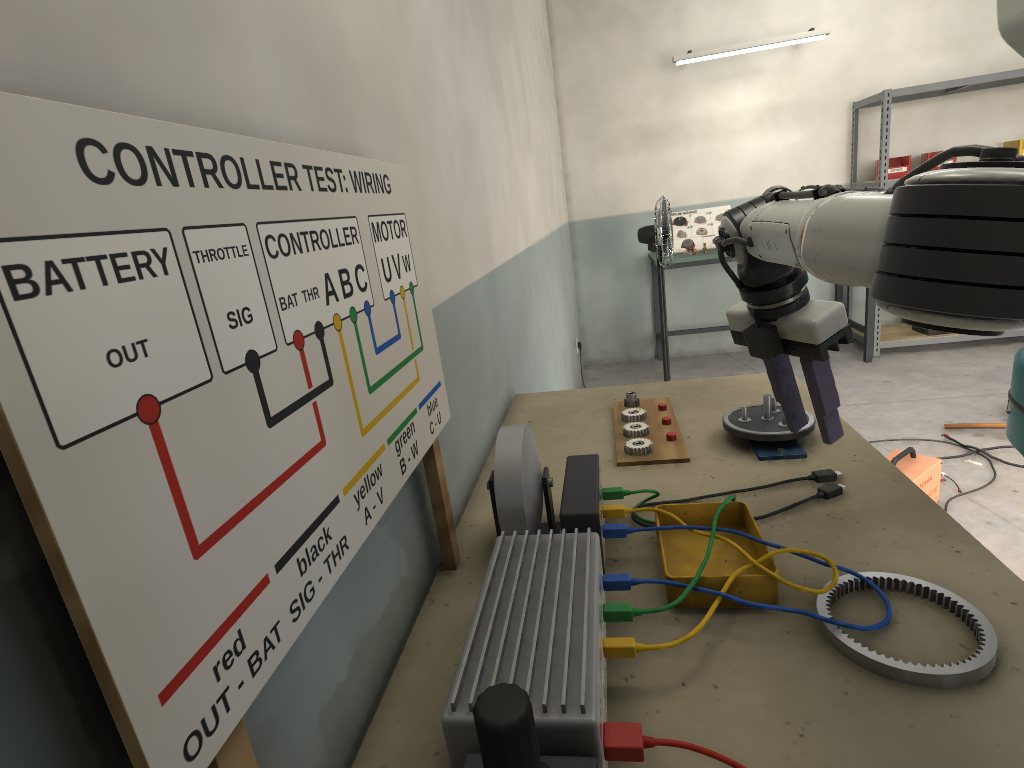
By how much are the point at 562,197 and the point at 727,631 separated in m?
3.55

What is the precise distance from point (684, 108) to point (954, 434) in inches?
102.22

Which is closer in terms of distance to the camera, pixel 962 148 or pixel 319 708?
pixel 962 148

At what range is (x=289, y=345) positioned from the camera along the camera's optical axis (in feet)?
1.24

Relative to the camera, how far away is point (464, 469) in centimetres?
90.6

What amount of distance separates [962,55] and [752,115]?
1250 mm

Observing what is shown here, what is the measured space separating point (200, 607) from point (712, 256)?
3.73 m

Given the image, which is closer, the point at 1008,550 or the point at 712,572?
the point at 712,572

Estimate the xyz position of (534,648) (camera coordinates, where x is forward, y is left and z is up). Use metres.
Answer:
(0.443, -0.017, -0.203)

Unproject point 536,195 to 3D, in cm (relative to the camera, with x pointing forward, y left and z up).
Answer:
(226.4, -9.6, 74.1)

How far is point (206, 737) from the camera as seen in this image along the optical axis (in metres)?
0.28

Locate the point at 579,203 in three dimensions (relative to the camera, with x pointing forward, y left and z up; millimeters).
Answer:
(4174, -489, 1308)

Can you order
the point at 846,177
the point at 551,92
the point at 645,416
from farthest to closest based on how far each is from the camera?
1. the point at 846,177
2. the point at 551,92
3. the point at 645,416

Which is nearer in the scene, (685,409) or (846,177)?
(685,409)

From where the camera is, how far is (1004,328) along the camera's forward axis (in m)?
0.30

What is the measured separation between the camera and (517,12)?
7.104ft

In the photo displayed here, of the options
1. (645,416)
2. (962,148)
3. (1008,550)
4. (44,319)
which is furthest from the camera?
(1008,550)

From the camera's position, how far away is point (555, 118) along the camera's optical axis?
3785mm

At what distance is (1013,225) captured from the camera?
0.28 meters

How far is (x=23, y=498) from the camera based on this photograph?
0.684ft

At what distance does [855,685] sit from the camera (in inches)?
18.93

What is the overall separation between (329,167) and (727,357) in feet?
13.55

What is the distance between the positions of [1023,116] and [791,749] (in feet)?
15.78
